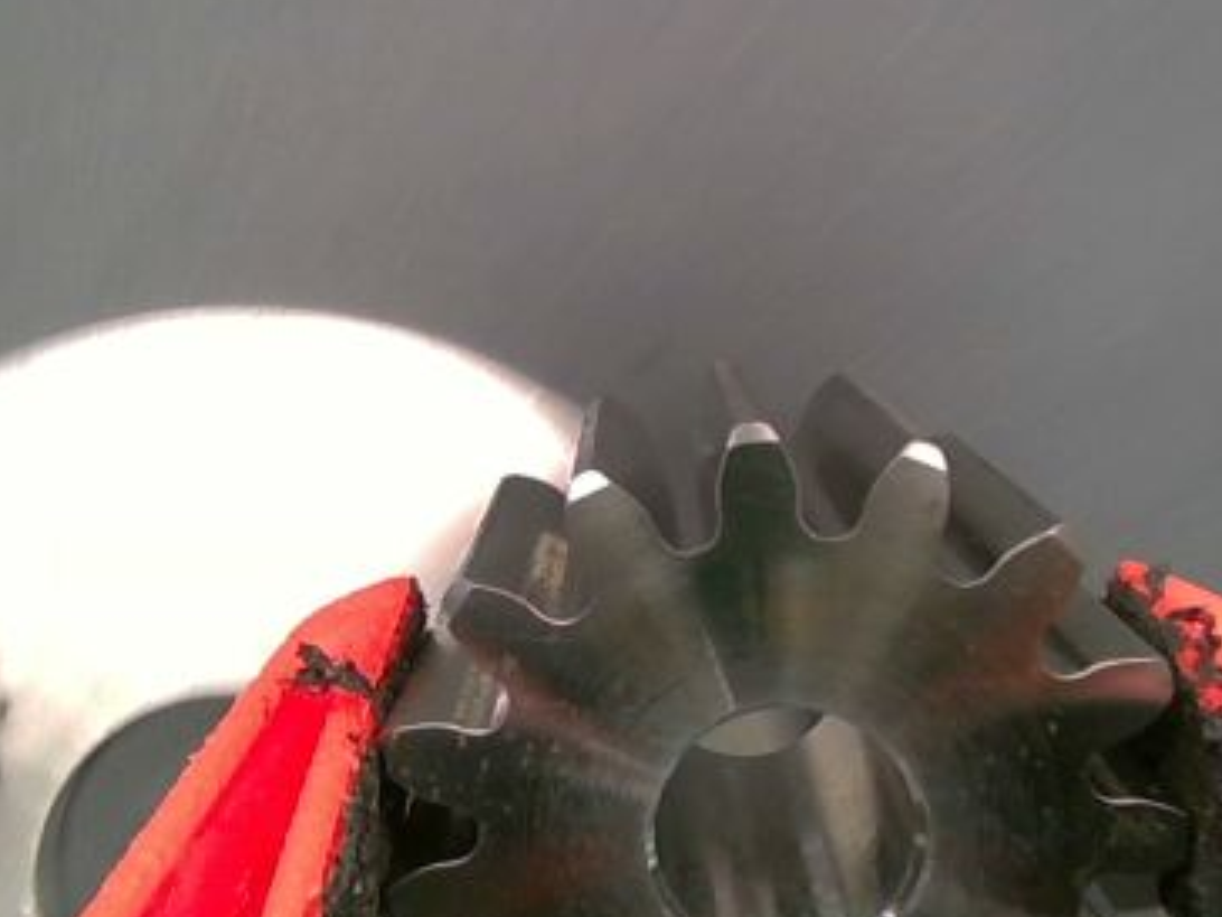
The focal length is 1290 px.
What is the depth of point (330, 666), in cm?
7.8
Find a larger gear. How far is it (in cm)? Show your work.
Location: (773, 774)
Opposite edges: (391, 738), (1126, 738)
Size in the image = 1126 - 391 = 735 px
True size: about 4.4 cm
Distance from the camera = focal length * true size / size in the image = 1290 * 4.4 / 735 = 7.7 cm
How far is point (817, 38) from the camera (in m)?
0.16
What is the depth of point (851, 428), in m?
0.09
